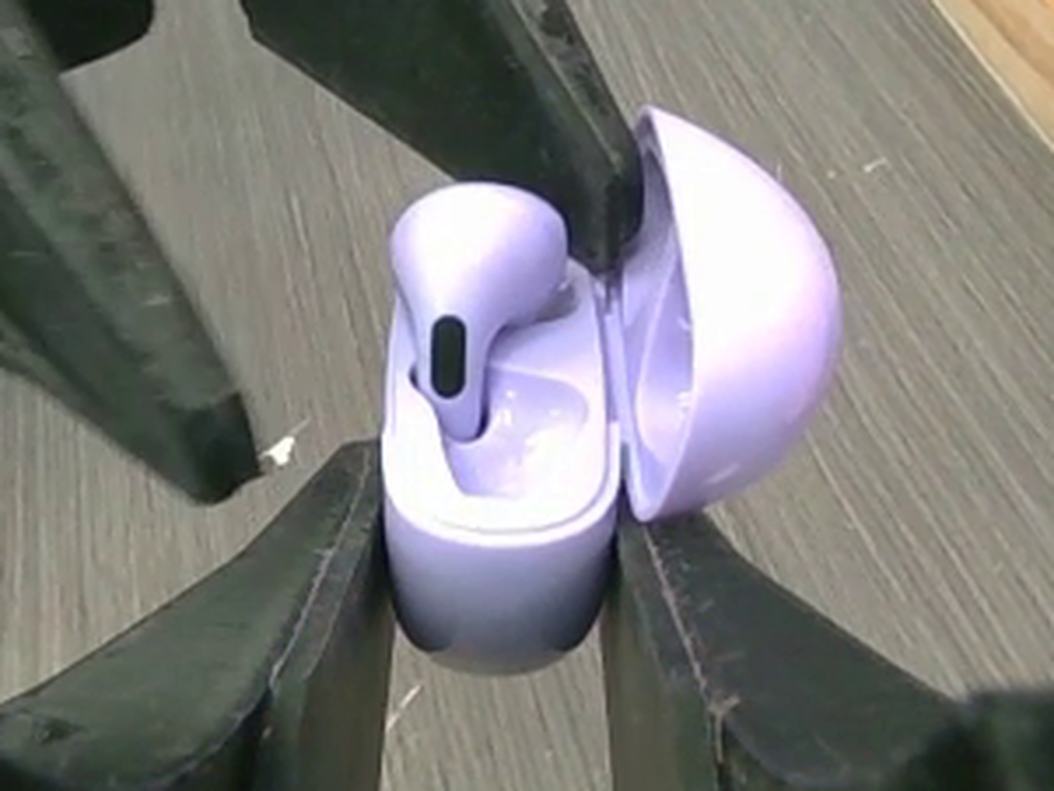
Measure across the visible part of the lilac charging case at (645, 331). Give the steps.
Real size ≈ 4.6 cm
Edge pixels: (390, 564), (792, 199)
Size in pixels = √((792 - 390)² + (564 - 199)²) = 543 px
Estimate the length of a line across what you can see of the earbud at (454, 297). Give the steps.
Real size ≈ 1.9 cm
Edge pixels: (417, 365), (513, 191)
Size in pixels = √((513 - 417)² + (365 - 191)²) = 199 px
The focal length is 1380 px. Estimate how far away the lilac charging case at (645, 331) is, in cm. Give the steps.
Distance = focal length · real size / size in pixels = 1380 · 4.6 / 543 = 11.7 cm
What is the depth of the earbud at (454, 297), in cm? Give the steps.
Distance = focal length · real size / size in pixels = 1380 · 1.9 / 199 = 13.2 cm
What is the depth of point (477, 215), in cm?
12.7
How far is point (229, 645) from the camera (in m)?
0.091
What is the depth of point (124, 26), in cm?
17.6
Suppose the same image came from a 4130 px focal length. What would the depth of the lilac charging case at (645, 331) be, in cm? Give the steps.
Distance = focal length · real size / size in pixels = 4130 · 4.6 / 543 = 35.0 cm
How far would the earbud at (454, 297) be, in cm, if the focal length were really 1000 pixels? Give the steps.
Distance = focal length · real size / size in pixels = 1000 · 1.9 / 199 = 9.5 cm
